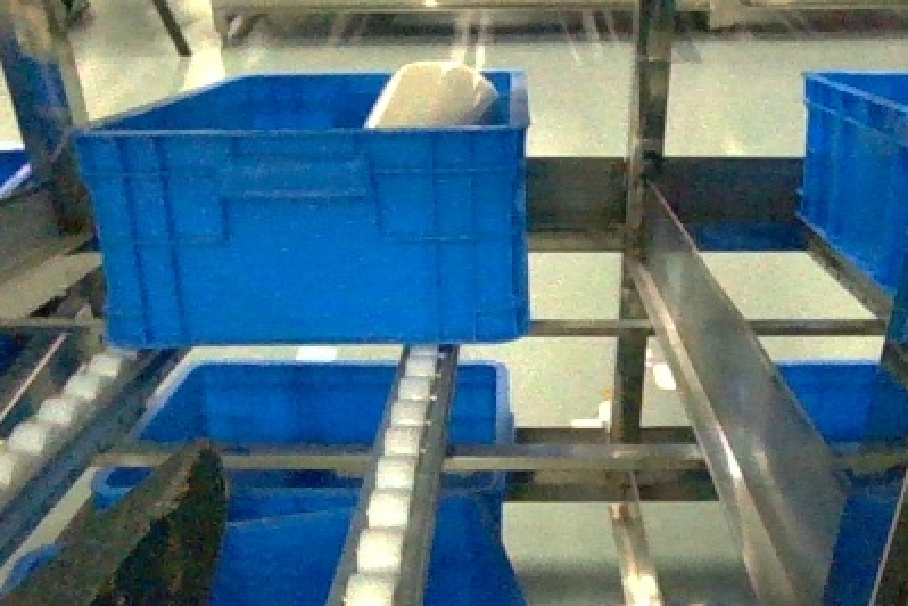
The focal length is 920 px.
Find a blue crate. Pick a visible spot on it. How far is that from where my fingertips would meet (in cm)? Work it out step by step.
Where the fingertips would meet: at (615, 474), depth ~ 10.0 cm
Blue crate: at (262, 219), depth ~ 64.1 cm
Forward = object depth - fingertip depth = 64.1 - 10.0 = 54.1 cm
Right of the fingertips ~ -19.9 cm
Down from the fingertips ~ -5.5 cm
Total distance = sqrt(forward**2 + right**2 + down**2) = sqrt(54.1**2 + (-19.9)**2 + (-5.5)**2) = 57.9 cm
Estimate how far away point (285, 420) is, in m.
1.209
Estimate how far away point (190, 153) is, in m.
0.623
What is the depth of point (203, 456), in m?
0.094
